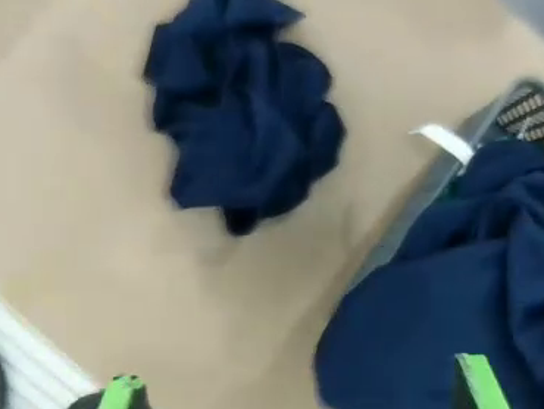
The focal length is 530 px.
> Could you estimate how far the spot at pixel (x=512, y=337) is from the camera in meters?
0.304 m
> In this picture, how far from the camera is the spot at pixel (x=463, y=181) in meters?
0.381 m
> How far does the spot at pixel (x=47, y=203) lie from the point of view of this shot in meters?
0.533 m
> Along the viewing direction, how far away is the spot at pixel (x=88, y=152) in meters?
0.535 m
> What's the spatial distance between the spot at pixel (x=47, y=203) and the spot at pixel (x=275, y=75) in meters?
0.271 m
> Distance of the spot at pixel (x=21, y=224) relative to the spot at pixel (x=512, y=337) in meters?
0.482 m
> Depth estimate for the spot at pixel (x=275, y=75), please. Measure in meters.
0.470 m
